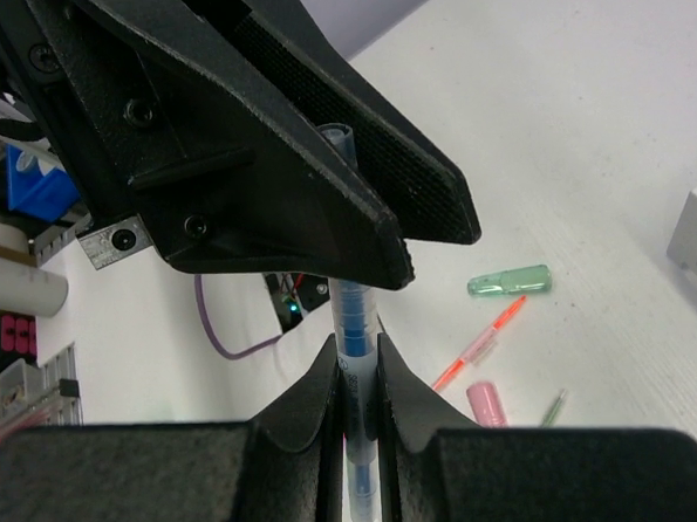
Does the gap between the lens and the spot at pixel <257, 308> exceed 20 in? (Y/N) Y
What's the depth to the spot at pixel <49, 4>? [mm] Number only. 101
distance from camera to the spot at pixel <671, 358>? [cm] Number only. 39.2
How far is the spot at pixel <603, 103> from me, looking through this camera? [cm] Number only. 49.7
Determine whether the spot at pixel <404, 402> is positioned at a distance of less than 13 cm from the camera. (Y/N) Y
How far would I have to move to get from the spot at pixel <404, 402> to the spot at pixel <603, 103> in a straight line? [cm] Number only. 53.2
